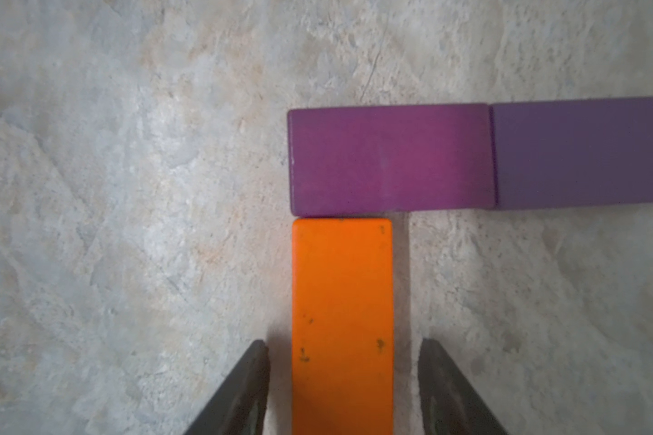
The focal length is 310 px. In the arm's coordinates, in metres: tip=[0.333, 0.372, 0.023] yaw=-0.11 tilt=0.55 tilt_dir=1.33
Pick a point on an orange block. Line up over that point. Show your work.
Orange block: at (342, 315)
Going straight down, the gripper lands at: (344, 353)
Error right in the picture ≈ -0.002 m
Error up in the picture ≈ 0.014 m
Picture right, in the arm's axes = (cos(yaw), sin(yaw)) = (cos(-0.11), sin(-0.11)) = (0.994, -0.110)
Picture up, in the arm's axes = (-sin(yaw), cos(yaw)) = (0.110, 0.994)
Move = error right * picture right + error up * picture up = -0.002 * (0.994, -0.110) + 0.014 * (0.110, 0.994) = (0.000, 0.014) m
New position = tip + move = (0.333, 0.372) + (0.000, 0.014) = (0.333, 0.386) m
Length of the move = sqrt(0.000^2 + 0.014^2) = 0.014 m
Lined up before moving (within 0.02 m)? 0.014 < 0.02, so yes
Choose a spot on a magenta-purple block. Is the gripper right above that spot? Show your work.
Magenta-purple block: at (391, 159)
Going straight down, the gripper lands at: (344, 353)
Error right in the picture ≈ 0.013 m
Error up in the picture ≈ 0.056 m
Picture right, in the arm's axes = (cos(yaw), sin(yaw)) = (cos(-0.11), sin(-0.11)) = (0.994, -0.110)
Picture up, in the arm's axes = (-sin(yaw), cos(yaw)) = (0.110, 0.994)
Move = error right * picture right + error up * picture up = 0.013 * (0.994, -0.110) + 0.056 * (0.110, 0.994) = (0.019, 0.054) m
New position = tip + move = (0.333, 0.372) + (0.019, 0.054) = (0.352, 0.426) m
Length of the move = sqrt(0.019^2 + 0.054^2) = 0.057 m
Lined up (within 0.02 m)? 0.057 >= 0.02, so no
